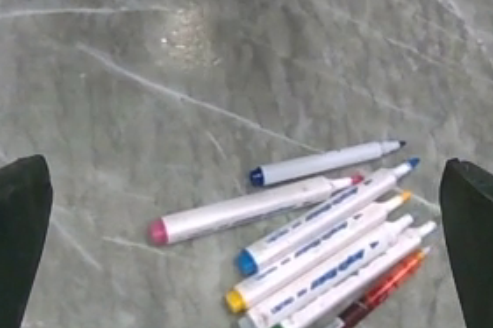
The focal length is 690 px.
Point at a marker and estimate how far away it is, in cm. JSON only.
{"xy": [281, 172], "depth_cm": 34.8}
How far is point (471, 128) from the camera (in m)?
0.389
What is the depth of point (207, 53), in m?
0.352
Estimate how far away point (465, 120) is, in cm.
38.9
